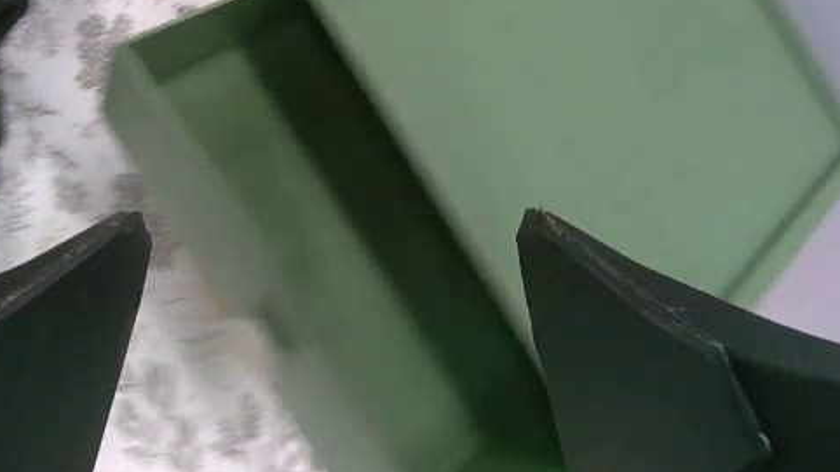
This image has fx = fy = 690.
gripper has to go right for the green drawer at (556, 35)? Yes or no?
Yes
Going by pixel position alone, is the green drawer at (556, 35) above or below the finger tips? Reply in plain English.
The green drawer at (556, 35) appears above the finger tips in the photo.
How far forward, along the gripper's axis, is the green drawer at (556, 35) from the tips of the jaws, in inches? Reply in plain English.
Only counting the approach direction, the green drawer at (556, 35) is forward of the fingertip plane by 4.0 inches.
